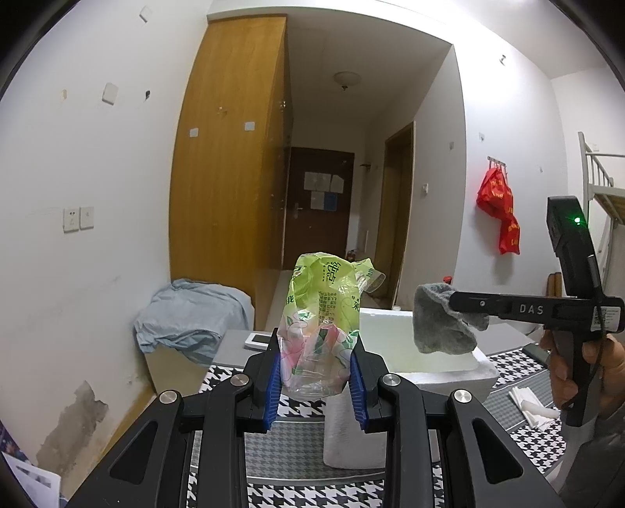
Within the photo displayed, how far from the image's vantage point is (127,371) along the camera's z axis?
85.2 cm

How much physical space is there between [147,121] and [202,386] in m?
1.258

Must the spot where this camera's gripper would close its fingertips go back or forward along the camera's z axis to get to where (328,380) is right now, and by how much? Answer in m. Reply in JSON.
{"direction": "back", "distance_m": 0.034}

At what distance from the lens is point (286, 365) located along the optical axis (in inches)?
3.86

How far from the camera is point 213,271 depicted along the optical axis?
55.53 inches

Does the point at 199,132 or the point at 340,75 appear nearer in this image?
the point at 199,132

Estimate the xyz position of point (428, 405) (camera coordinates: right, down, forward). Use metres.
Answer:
(0.039, 0.045, 0.066)

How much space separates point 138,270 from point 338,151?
11.546 ft

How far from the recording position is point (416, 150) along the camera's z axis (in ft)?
6.162

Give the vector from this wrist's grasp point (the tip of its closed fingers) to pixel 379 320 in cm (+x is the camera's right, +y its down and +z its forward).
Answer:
(9.6, 3.6, 20.9)

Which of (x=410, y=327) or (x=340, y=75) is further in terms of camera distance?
(x=340, y=75)

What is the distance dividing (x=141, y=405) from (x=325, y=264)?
4.732 ft

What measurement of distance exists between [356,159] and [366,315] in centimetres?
387.5

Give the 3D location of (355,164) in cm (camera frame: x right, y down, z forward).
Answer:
(68.1, -177.1, 366.7)

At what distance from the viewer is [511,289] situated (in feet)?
4.808

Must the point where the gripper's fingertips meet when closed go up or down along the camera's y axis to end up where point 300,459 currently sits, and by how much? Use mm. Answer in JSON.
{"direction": "down", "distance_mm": 210}

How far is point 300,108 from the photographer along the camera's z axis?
2.978m

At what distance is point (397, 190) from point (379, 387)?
2973mm

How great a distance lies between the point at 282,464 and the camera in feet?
0.767

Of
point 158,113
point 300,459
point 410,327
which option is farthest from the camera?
point 158,113

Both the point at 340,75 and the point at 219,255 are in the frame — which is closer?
the point at 219,255

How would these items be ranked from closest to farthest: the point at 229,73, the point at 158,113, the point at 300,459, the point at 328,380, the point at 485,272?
the point at 328,380
the point at 300,459
the point at 158,113
the point at 229,73
the point at 485,272

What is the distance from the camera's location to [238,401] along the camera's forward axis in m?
0.071

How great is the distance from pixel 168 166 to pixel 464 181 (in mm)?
1868

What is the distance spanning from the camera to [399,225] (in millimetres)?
2524

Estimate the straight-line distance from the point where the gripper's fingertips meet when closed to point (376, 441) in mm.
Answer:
179

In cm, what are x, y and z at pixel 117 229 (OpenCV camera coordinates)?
(-88.5, -19.2, 80.3)
